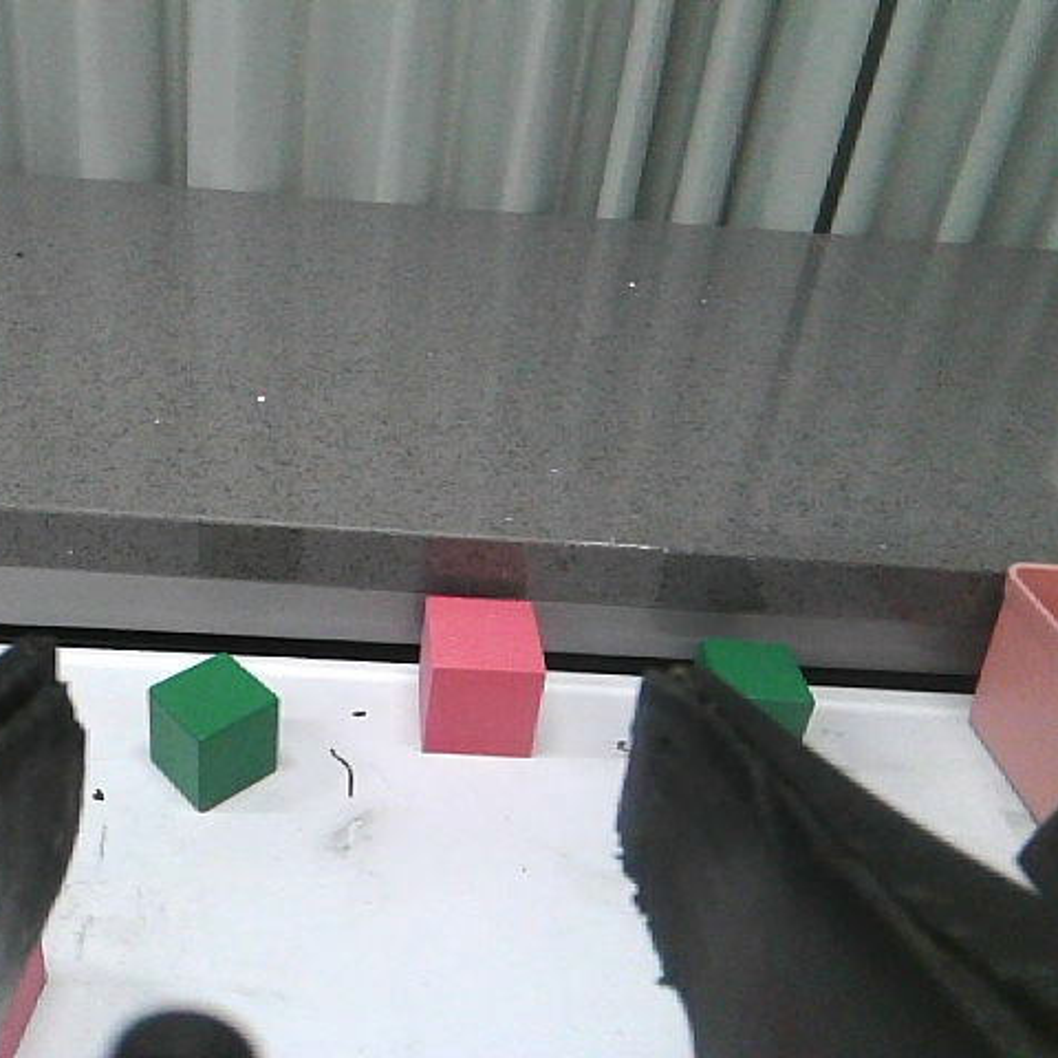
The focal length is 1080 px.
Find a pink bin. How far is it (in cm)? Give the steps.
Location: (1026, 695)
Endpoints: (1023, 565), (1023, 801)
Size in the image = 801 - 565 = 236 px
Real size ≈ 12.5 cm
Depth = focal length * real size / size in the image = 1080 * 12.5 / 236 = 57.2 cm
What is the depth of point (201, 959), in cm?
47.1
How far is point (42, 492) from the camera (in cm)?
60.7
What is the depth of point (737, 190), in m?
1.18
